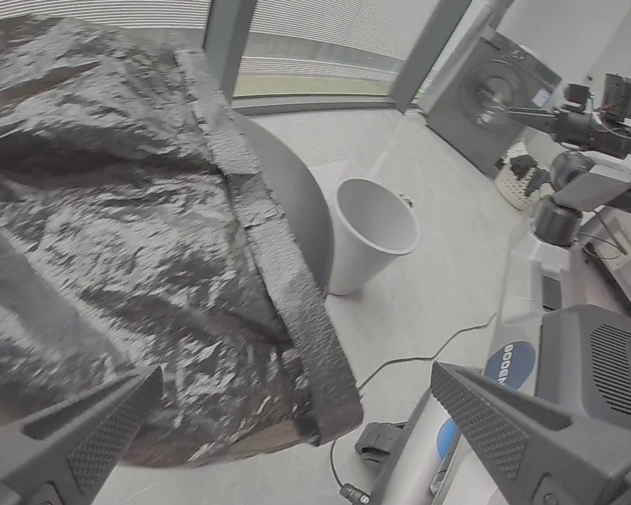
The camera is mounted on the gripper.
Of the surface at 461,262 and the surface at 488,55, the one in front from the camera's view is the surface at 461,262.
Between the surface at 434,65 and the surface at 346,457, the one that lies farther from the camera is the surface at 434,65.
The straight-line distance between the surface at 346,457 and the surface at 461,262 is 85 cm.
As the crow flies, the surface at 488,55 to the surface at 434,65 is 38 cm.
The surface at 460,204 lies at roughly 138 cm from the camera.
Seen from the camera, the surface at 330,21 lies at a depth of 111 cm.
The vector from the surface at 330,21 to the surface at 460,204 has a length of 113 cm.
